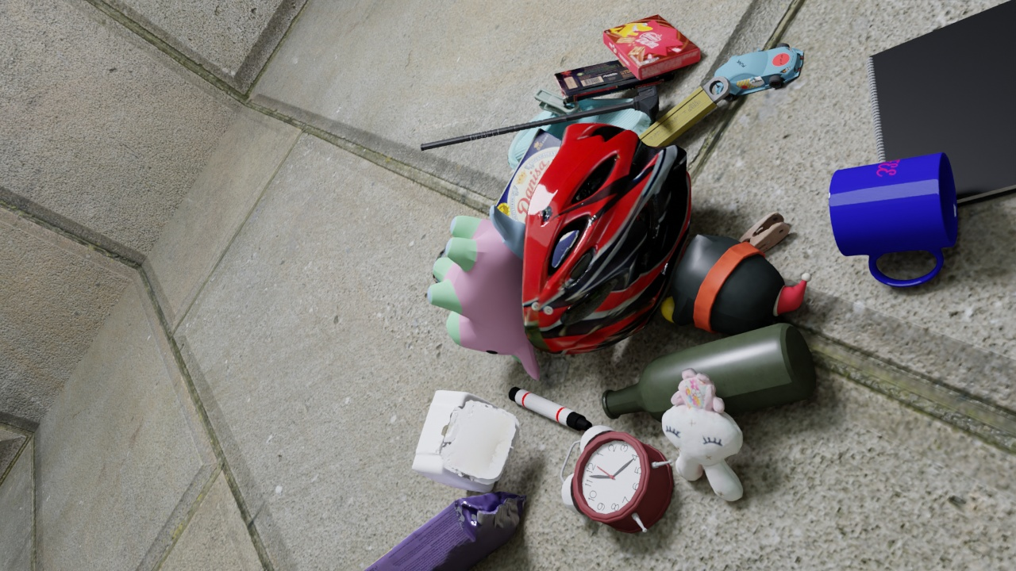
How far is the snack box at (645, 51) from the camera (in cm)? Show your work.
Edge pixels: (603, 32), (700, 58)
Physical span ≈ 13.9 cm
Span in pixels = √((700 - 603)² + (58 - 32)²) = 100 px
Focal length ≈ 730 px
Distance from the camera = focal length × physical span / span in pixels = 730 × 13.9 / 100 = 101.5 cm
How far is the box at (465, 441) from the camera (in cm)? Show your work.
Edge pixels: (479, 397), (450, 486)
Physical span ≈ 11.0 cm
Span in pixels = √((479 - 450)² + (486 - 397)²) = 94 px
Distance from the camera = focal length × physical span / span in pixels = 730 × 11.0 / 94 = 85.4 cm
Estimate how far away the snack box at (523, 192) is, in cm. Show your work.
Edge pixels: (546, 131), (506, 246)
Physical span ≈ 16.2 cm
Span in pixels = √((546 - 506)² + (246 - 131)²) = 122 px
Distance from the camera = focal length × physical span / span in pixels = 730 × 16.2 / 122 = 96.9 cm
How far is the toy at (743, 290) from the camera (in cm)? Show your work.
Edge pixels: (673, 273), (800, 305)
Physical span ≈ 12.9 cm
Span in pixels = √((800 - 673)² + (305 - 273)²) = 131 px
Distance from the camera = focal length × physical span / span in pixels = 730 × 12.9 / 131 = 71.9 cm
